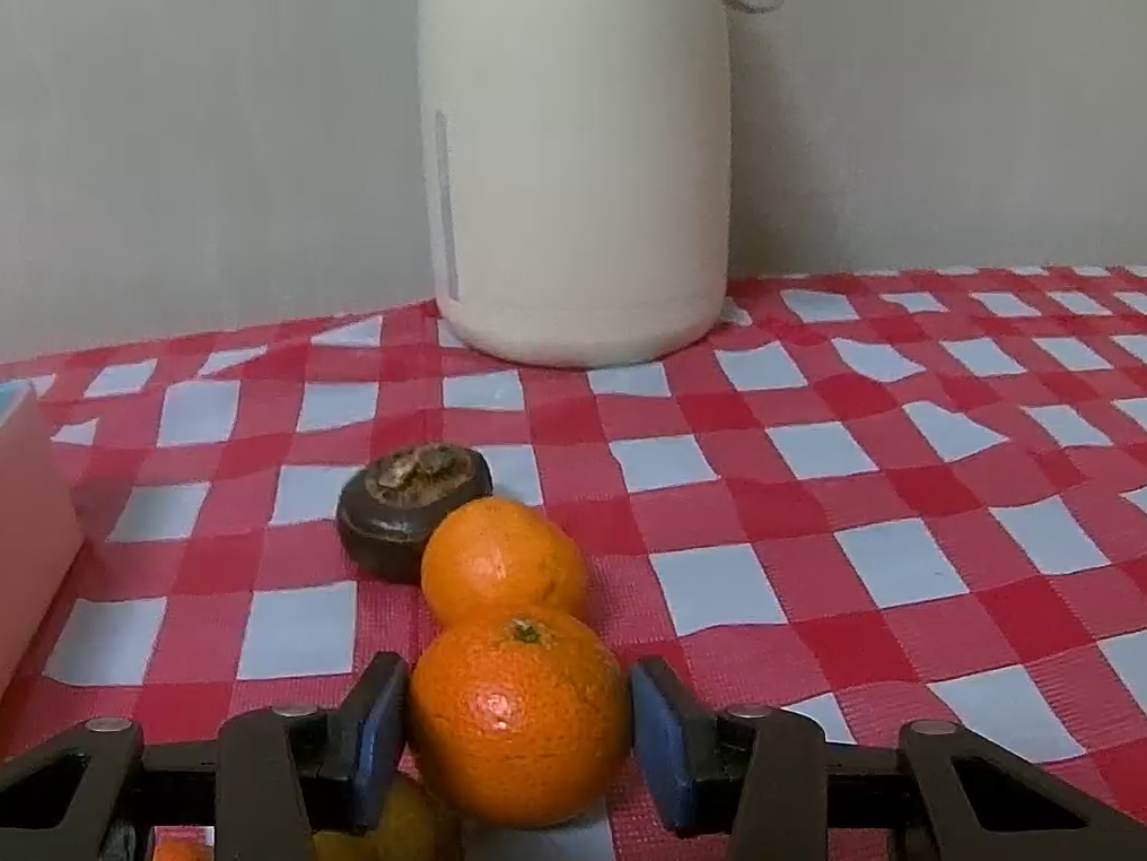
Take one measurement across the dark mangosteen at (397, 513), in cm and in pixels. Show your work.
Actual size: about 4.2 cm
Edges: (355, 564), (455, 445)
Size in the image = sqrt((455 - 355)^2 + (564 - 445)^2) = 155 px
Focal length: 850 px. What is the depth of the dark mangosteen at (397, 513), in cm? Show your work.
Distance from the camera = focal length * actual size / size in the image = 850 * 4.2 / 155 = 23.0 cm
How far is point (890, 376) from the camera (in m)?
0.315
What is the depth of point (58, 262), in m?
0.416
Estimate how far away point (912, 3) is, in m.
0.392
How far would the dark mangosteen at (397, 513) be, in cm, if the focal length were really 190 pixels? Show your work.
Distance from the camera = focal length * actual size / size in the image = 190 * 4.2 / 155 = 5.1 cm
